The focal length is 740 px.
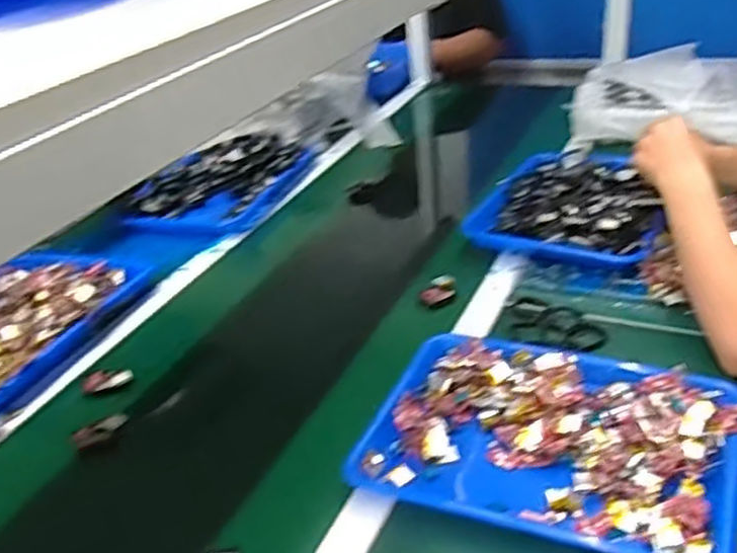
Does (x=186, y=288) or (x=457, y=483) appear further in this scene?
(x=186, y=288)

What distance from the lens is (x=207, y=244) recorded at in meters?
1.128

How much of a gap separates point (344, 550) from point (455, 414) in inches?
7.45

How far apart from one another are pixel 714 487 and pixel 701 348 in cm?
22.1

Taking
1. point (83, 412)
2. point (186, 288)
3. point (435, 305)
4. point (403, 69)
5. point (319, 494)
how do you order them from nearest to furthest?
point (319, 494) → point (83, 412) → point (435, 305) → point (186, 288) → point (403, 69)

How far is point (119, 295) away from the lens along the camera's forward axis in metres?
0.994

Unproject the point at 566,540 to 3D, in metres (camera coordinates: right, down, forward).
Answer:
(0.160, 0.212, 0.566)

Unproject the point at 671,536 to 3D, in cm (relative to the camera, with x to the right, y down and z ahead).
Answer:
(24.3, 20.8, 55.8)

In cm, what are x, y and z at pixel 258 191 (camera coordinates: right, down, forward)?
(-18.1, -13.6, 127.1)

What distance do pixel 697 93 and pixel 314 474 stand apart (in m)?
0.963

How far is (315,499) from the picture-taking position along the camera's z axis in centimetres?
67.3

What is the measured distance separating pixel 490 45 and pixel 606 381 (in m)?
1.518

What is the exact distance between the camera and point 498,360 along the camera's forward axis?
0.762 meters

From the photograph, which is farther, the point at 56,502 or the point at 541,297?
the point at 541,297

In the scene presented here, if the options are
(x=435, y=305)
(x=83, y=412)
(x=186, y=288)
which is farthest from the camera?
(x=186, y=288)

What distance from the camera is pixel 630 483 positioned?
613mm

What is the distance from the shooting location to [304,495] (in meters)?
0.676

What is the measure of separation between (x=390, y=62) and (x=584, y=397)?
1.139 m

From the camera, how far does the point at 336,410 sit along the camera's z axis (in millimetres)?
780

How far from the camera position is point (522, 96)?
2.069 m

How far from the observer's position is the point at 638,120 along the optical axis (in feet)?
4.229

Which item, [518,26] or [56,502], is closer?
[56,502]

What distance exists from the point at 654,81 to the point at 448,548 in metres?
0.987
